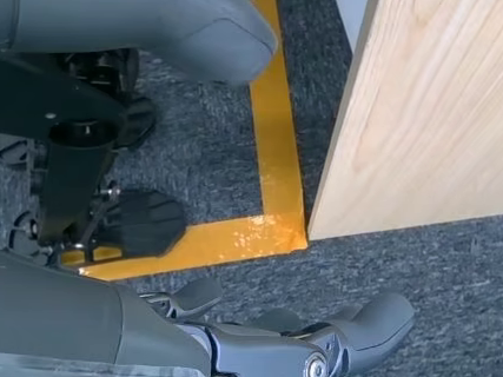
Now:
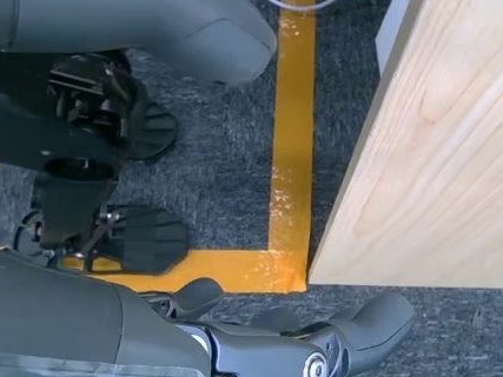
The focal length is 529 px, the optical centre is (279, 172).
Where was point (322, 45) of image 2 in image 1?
[284, 10]
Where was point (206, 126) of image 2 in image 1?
[184, 104]
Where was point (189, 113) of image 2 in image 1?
[164, 95]
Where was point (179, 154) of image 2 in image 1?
[161, 136]
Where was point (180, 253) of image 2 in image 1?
[179, 231]
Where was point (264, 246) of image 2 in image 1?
[260, 211]
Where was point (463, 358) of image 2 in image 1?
[467, 286]
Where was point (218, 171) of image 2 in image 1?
[203, 146]
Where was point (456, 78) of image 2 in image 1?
out of view
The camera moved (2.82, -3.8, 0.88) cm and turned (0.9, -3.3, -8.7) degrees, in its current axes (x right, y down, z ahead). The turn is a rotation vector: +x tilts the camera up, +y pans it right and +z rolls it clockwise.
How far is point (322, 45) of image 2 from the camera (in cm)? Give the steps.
Same point in image 1: (284, 10)
Lens distortion: small
Without the rotation = (284, 10) rotated by (-0.9, 3.3, 8.7) degrees = (338, 23)
Parallax in y = 23 - 45 = -22 px
Pixels from centre = 23 - 172 = -149 px
Depth = (focal length × move down - pixels from centre × move ahead) / parallax = (529 × (-3.8) - (-149) × 0.88) / (-22) = (-2010.2 - (-131.12)) / (-22) = -1879.08 / (-22) = 85.4 cm
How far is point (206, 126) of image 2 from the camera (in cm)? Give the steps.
Same point in image 1: (184, 104)
Lens distortion: small
Without the rotation = (184, 104) rotated by (-0.9, 3.3, 8.7) degrees = (226, 102)
Parallax in y = 102 - 126 = -24 px
Pixels from centre = 102 - 172 = -70 px
Depth = (focal length × move down - pixels from centre × move ahead) / parallax = (529 × (-3.8) - (-70) × 0.88) / (-24) = (-2010.2 - (-61.6)) / (-24) = -1948.6 / (-24) = 81.2 cm
